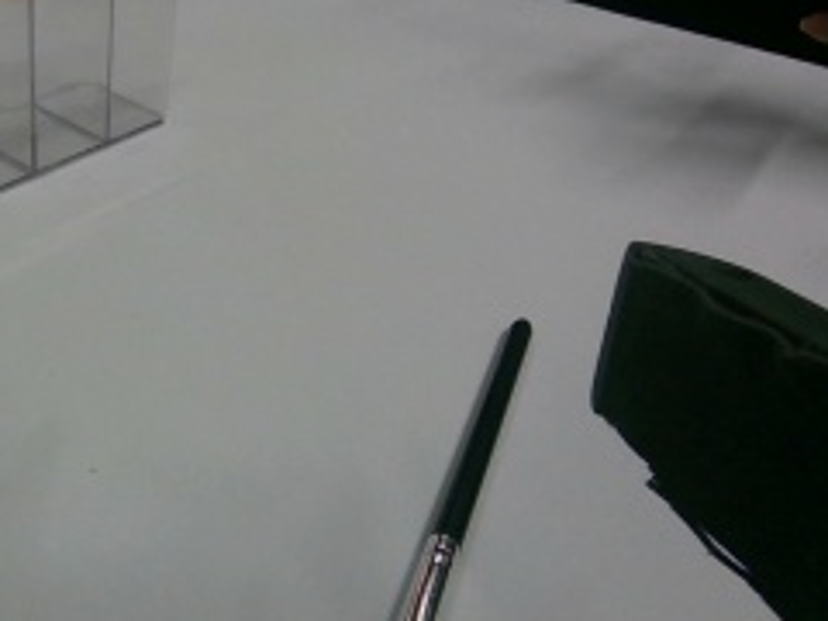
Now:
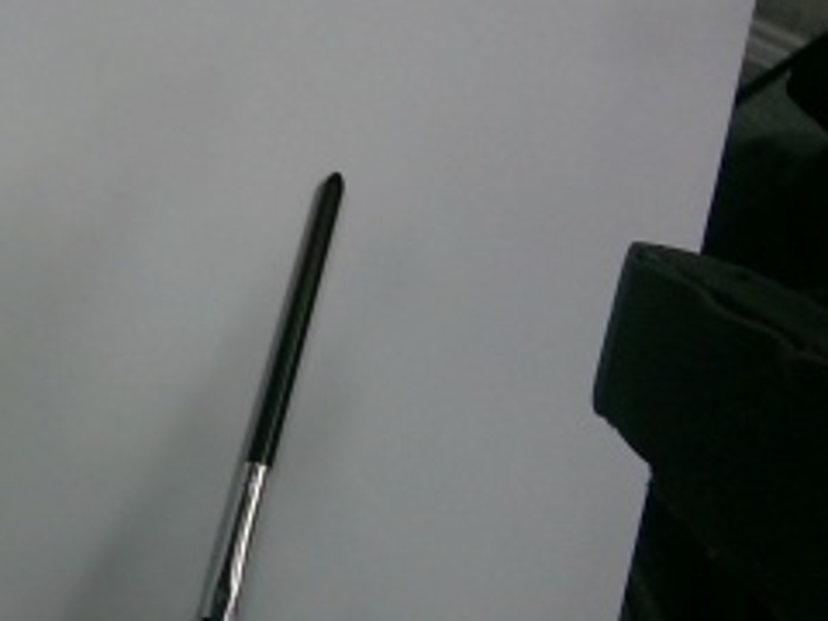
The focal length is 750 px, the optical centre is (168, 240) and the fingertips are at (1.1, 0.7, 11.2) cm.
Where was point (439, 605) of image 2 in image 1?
out of view
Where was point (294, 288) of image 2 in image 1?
[482, 403]
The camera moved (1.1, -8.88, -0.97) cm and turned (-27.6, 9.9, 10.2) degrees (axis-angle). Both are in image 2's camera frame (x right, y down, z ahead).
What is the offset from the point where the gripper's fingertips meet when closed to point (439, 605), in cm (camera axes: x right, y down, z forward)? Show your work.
Same point in image 1: out of view, so can't triangulate
Depth ≈ 19.1 cm
Right of the camera = (x − centre x) × depth ÷ focal length = (439 − 168) × 19.1 ÷ 750 = 6.9 cm
Down from the camera = (y − centre y) × depth ÷ focal length = (605 − 240) × 19.1 ÷ 750 = 9.3 cm
From the fingertips = (right, down, depth) − fingertips = (6.9, 9.3, 19.1) − (1.1, 0.7, 11.2) = (5.8, 8.6, 7.9) cm
Between the fingers? no
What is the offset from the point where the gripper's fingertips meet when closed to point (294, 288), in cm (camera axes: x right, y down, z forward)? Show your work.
Same point in image 1: (482, 403)
Lens distortion: small
Corrected for the turn = (482, 403) rotated by (27.6, -9.9, -10.2) degrees = (334, -10)
Shift in y = -10 − 288 = -298 px
Pixels from centre = -10 − 240 = -250 px
Depth = (focal length × move down − pixels from centre × move ahead) ÷ shift = (750 × (-8.88) − (-250) × (-0.97)) ÷ (-298) = (-6660 − 242.5) ÷ (-298) = -6902.5 ÷ (-298) = 23.2 cm
Right of the camera = (x − centre x) × depth ÷ focal length = (294 − 168) × 23.2 ÷ 750 = 3.9 cm
Down from the camera = (y − centre y) × depth ÷ focal length = (288 − 240) × 23.2 ÷ 750 = 1.5 cm
From the fingertips = (right, down, depth) − fingertips = (3.9, 1.5, 23.2) − (1.1, 0.7, 11.2) = (2.8, 0.8, 12.0) cm
Between the fingers? no
